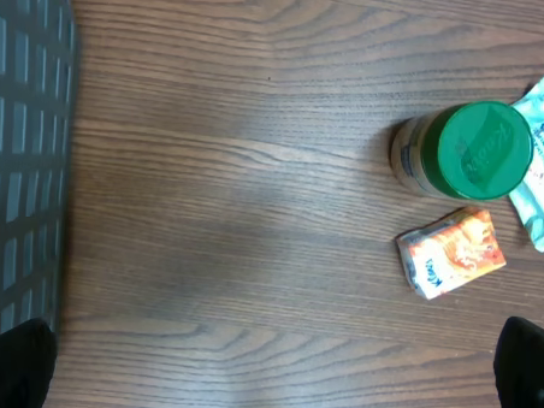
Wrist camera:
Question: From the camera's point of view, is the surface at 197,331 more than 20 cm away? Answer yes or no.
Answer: Yes.

